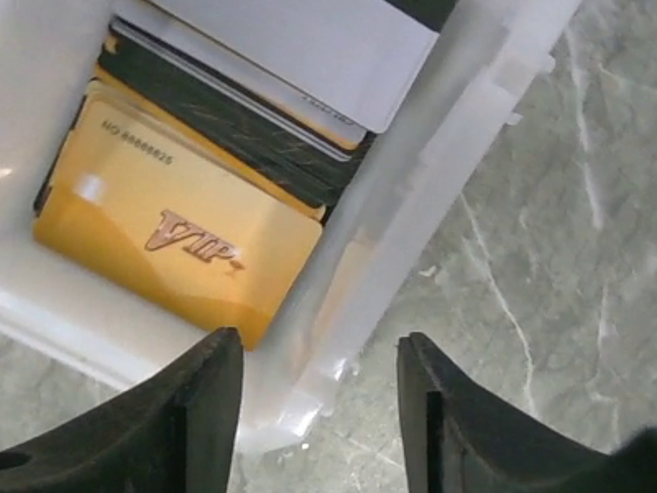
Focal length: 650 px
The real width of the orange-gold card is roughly five centimetres.
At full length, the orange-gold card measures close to nine centimetres.
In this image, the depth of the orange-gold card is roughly twenty-two centimetres.
